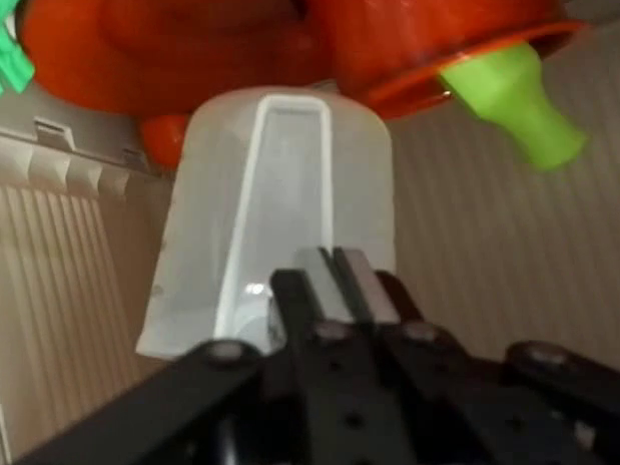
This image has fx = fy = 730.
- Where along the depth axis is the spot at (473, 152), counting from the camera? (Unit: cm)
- 48 centimeters
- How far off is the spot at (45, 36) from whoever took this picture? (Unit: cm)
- 28 centimeters
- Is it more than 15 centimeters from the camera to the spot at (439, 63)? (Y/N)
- Y
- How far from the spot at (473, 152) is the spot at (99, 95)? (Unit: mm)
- 240 millimeters
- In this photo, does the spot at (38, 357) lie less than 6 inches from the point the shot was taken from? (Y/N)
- N
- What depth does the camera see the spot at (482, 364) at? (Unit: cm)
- 13 centimeters
